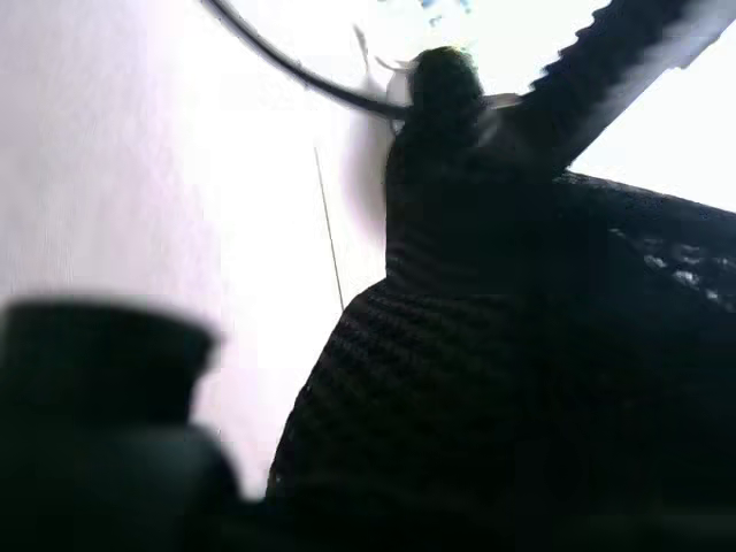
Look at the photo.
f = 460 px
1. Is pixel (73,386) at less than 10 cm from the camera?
Yes
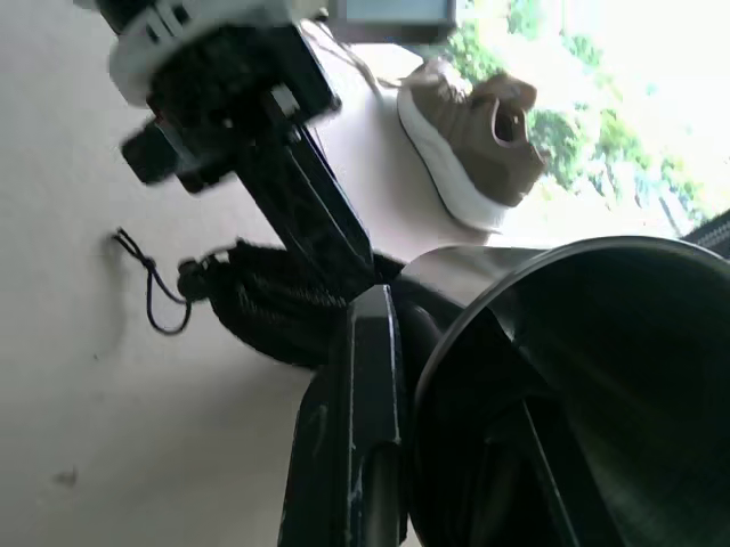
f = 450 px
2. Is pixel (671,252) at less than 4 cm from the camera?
No
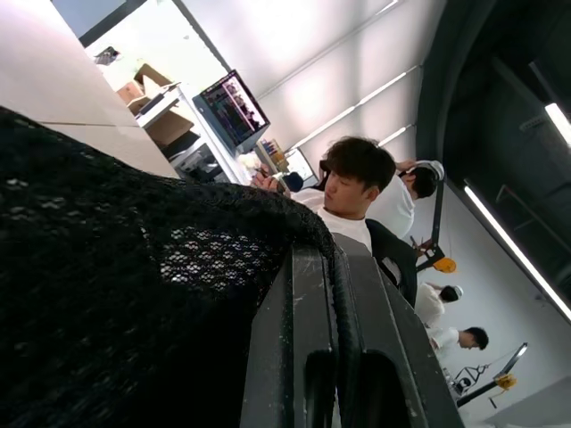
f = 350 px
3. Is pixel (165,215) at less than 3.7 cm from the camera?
No
